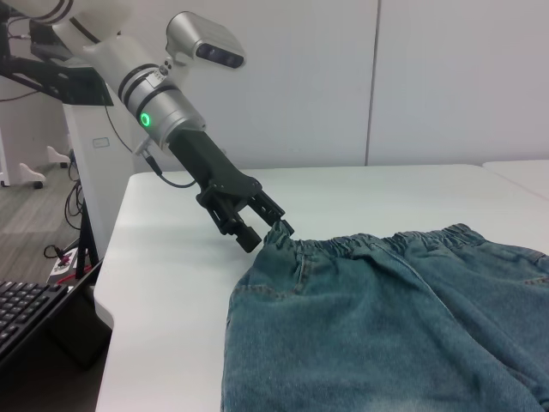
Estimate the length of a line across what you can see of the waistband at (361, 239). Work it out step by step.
Real size ≈ 23.4 cm
Edges: (265, 238), (485, 241)
Size in the image = √((485 − 265)² + (241 − 238)²) = 220 px
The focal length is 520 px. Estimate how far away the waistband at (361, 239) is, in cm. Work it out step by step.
Depth = focal length × real size / size in the image = 520 × 23.4 / 220 = 55.3 cm
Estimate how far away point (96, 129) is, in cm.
140.4
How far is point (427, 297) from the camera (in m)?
0.45
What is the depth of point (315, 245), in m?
0.53
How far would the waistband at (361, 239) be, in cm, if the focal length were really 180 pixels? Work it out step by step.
Depth = focal length × real size / size in the image = 180 × 23.4 / 220 = 19.1 cm
